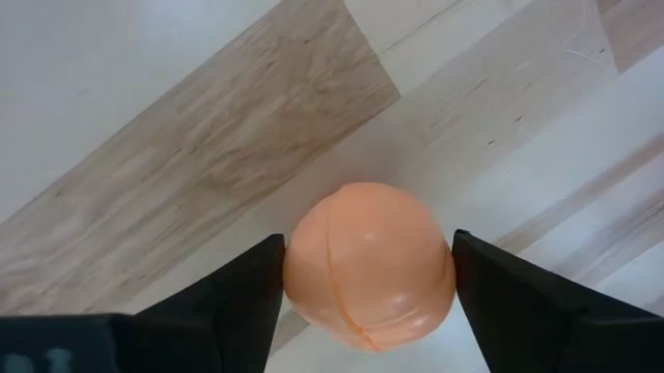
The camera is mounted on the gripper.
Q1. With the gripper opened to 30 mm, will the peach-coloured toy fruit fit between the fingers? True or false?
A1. False.

